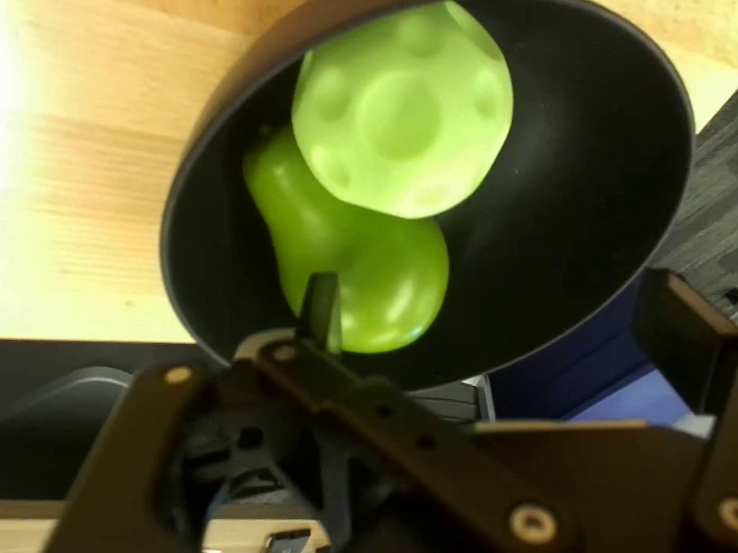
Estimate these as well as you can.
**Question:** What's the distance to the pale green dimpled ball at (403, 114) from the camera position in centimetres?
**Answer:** 15.2 cm

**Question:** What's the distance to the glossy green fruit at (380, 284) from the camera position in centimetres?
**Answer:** 19.8 cm

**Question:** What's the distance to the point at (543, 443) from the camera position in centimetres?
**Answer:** 8.9 cm

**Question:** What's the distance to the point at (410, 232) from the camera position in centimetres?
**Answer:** 20.3 cm

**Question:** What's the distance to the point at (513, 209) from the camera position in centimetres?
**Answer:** 24.6 cm

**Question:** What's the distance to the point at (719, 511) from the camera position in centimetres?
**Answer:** 6.6 cm

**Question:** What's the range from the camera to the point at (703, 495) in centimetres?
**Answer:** 6.9 cm

